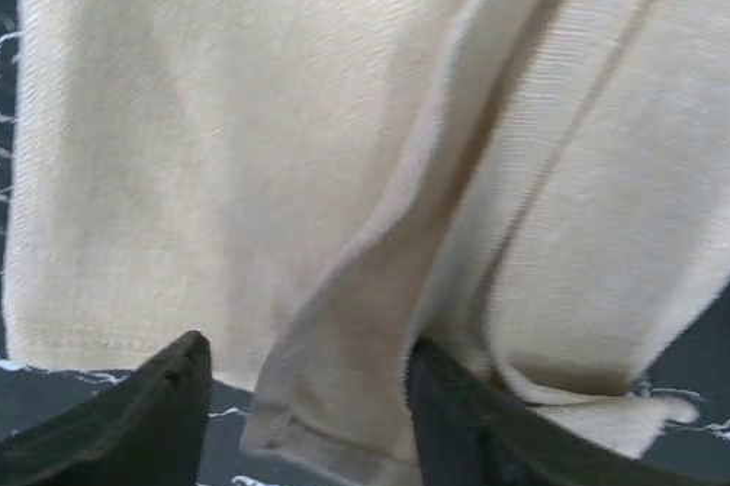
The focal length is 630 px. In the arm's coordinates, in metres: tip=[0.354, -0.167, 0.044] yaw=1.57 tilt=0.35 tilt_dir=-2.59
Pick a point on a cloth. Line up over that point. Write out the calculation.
Cloth: pixel (462, 129)
Spot straight below the gripper: (315, 316)
Error right in the image ≈ 0.031 m
Error up in the image ≈ 0.049 m
Image right, in the arm's axes = (cos(yaw), sin(yaw)) = (cos(1.57), sin(1.57)) = (0.001, 1.000)
Image up, in the arm's axes = (-sin(yaw), cos(yaw)) = (-1.000, 0.001)
Move = error right × image right + error up × image up = 0.031 × (0.001, 1.000) + 0.049 × (-1.000, 0.001) = (-0.049, 0.031) m
Target = tip + move = (0.354, -0.167) + (-0.049, 0.031) = (0.305, -0.136) m
Length of the move = √((-0.049)² + 0.031²) = 0.058 m
Lined up before the move (within 0.02 m)? 0.058 ≥ 0.02, so no
